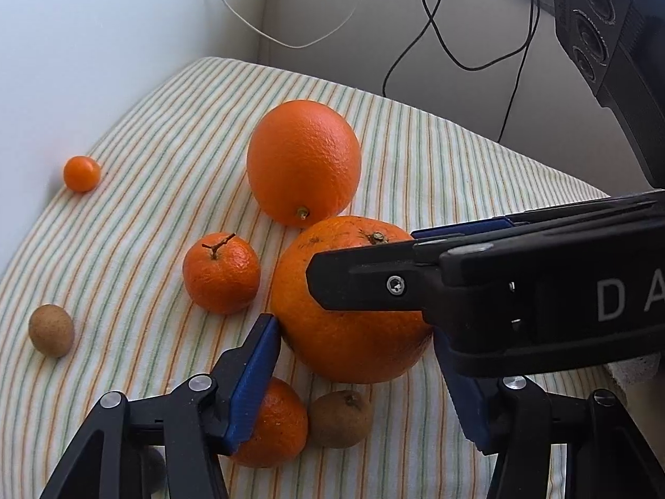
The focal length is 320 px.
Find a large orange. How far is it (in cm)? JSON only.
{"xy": [304, 152], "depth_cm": 15.1}
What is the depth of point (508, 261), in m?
0.051
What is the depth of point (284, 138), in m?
0.151
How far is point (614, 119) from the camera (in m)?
0.416
